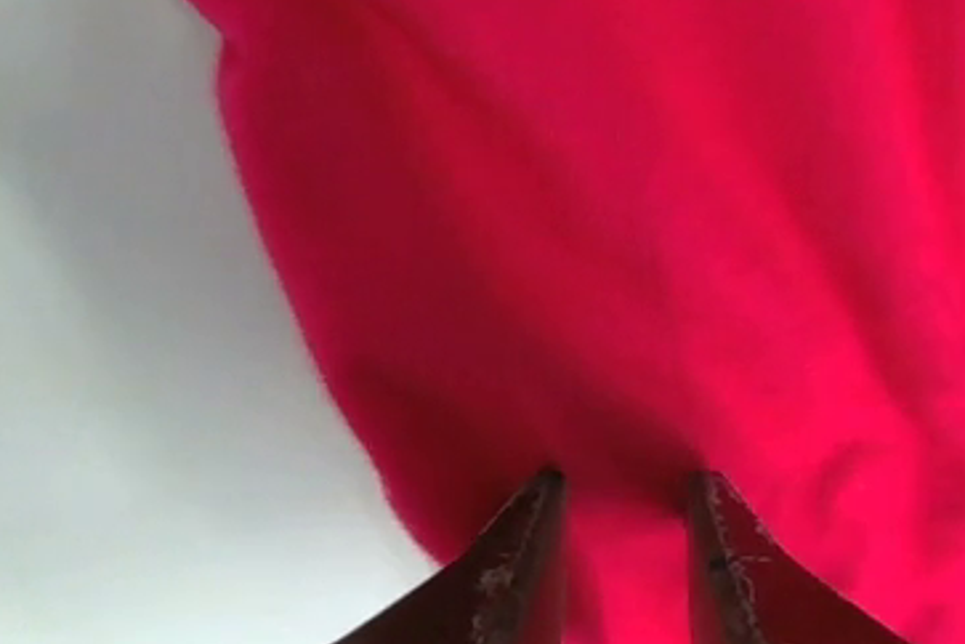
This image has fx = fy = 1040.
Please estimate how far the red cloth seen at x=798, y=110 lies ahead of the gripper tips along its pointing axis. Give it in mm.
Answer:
about 28 mm
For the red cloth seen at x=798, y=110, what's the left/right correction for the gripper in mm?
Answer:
23 mm right
